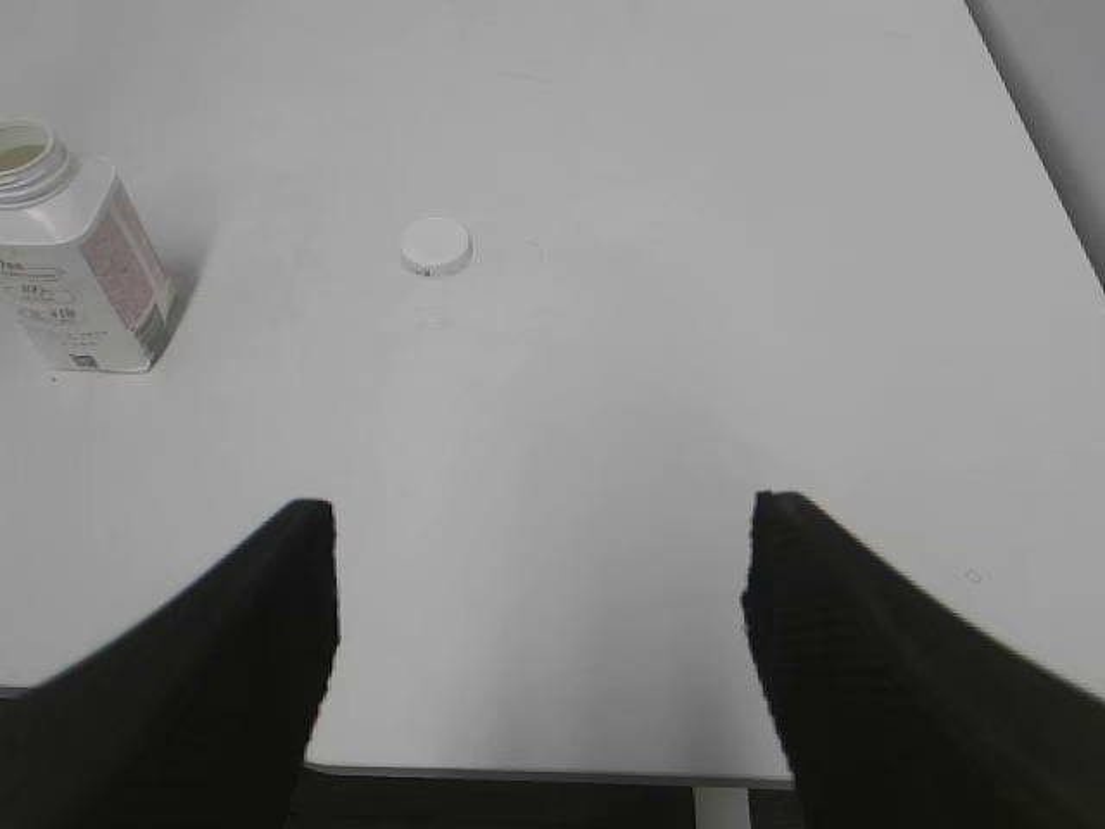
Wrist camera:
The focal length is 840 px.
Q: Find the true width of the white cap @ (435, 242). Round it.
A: 4 cm.
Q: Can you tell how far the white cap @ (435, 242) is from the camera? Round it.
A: 47 cm.
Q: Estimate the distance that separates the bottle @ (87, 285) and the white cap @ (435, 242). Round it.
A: 17 cm.
